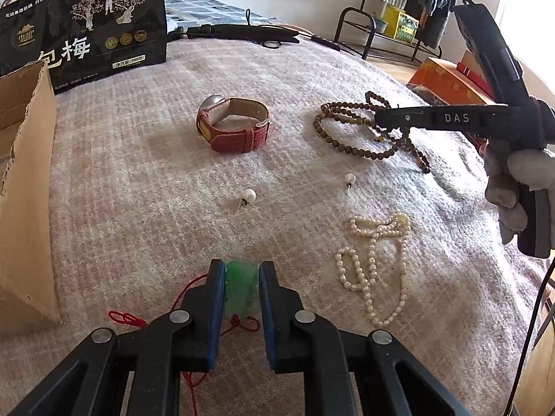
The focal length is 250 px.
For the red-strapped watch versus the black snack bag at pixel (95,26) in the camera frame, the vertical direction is down.
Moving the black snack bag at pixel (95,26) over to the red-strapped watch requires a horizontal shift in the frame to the right.
